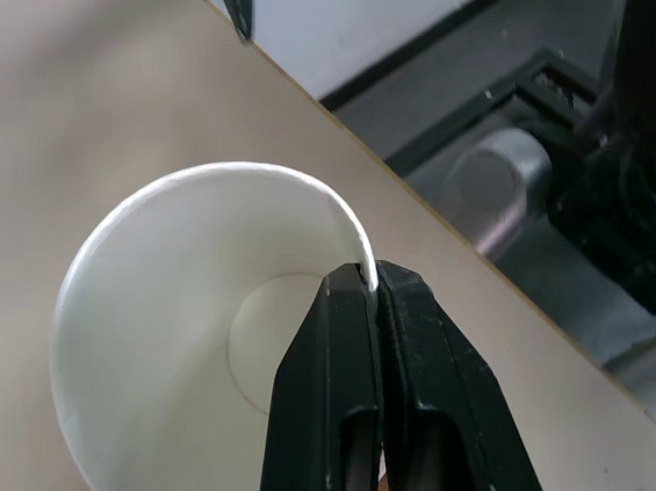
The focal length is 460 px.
What's the camera's distance to the spot at (181, 188)? A rough figure will do. Tell me briefly.
I'd estimate 94 mm.
What's the depth to the spot at (592, 210)? A rough figure will do. Tell me briefly.
377 mm from the camera.
What's the depth to the spot at (631, 237)? A rough figure will do. Tell me briefly.
That's 362 mm.
checking depth order, the spot at (215, 362) or the spot at (425, 345) nearer the camera? Tell me briefly.
The nearer one is the spot at (425, 345).
